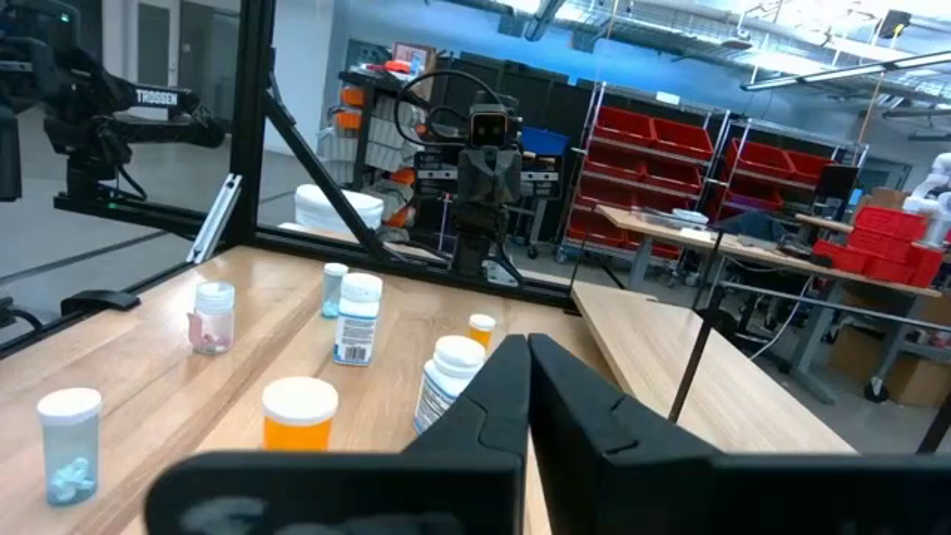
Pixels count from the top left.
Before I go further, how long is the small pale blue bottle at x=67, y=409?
about 65 mm
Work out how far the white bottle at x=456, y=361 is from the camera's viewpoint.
about 358 mm
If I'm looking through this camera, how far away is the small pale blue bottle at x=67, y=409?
about 254 mm
